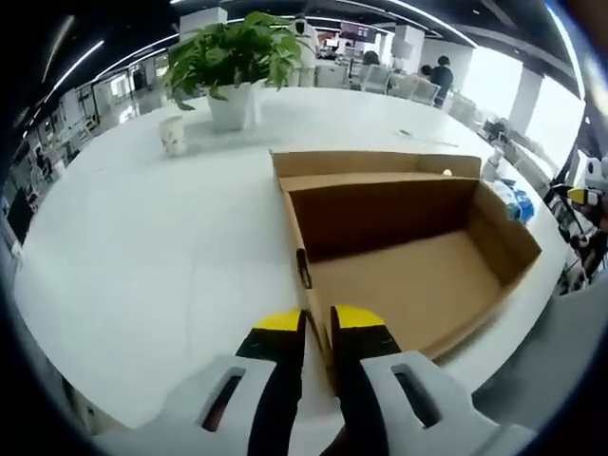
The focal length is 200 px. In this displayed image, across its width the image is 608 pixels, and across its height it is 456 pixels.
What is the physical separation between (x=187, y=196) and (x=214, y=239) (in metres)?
0.11

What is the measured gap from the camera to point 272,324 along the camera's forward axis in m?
0.09

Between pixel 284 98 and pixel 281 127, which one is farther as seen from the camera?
pixel 284 98

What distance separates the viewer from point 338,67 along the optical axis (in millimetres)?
2400

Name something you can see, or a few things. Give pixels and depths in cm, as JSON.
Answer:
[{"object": "brown cardboard shoe box", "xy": [408, 275], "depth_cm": 19.8}, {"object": "potted plant", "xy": [233, 57], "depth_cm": 28.4}, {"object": "white table", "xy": [142, 247], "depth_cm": 21.0}, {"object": "paper cup", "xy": [173, 136], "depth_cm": 33.5}]

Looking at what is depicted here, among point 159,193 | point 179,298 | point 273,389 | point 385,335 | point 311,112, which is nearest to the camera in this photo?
point 273,389

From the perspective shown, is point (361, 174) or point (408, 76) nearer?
point (361, 174)

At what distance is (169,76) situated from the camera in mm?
280

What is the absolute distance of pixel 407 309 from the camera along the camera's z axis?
17.1 centimetres

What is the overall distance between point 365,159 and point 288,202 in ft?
0.67

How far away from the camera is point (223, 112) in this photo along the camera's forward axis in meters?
0.41

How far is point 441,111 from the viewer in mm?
972

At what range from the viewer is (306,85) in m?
2.30

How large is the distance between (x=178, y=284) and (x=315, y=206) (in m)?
0.18

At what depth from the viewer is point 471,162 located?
23.9cm

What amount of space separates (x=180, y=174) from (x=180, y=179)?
0.051ft

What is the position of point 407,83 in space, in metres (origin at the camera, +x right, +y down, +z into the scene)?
(1.455, -2.113, 2.317)

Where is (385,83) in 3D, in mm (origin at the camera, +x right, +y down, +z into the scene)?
(1101, -2079, 2390)
